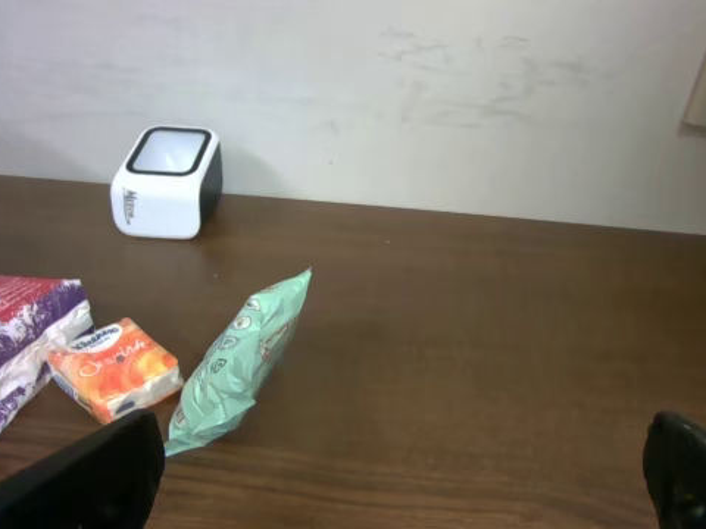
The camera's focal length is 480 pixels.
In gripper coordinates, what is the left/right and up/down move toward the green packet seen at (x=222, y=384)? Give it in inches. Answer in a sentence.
The sideways and vertical offset from the gripper's axis to the green packet seen at (x=222, y=384) is 3.8 inches left and 3.9 inches down.

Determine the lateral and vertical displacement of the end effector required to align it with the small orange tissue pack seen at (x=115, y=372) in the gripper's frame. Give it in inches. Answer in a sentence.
Aligning the claw with the small orange tissue pack seen at (x=115, y=372) in the gripper's own frame takes 7.0 inches left and 4.5 inches down.

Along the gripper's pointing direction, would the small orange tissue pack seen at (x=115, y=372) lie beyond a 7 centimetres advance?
Yes.

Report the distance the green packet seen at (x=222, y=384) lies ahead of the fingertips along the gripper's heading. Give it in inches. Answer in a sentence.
Along the gripper's pointing direction, the green packet seen at (x=222, y=384) lies ahead of the fingertips by 5.4 inches.

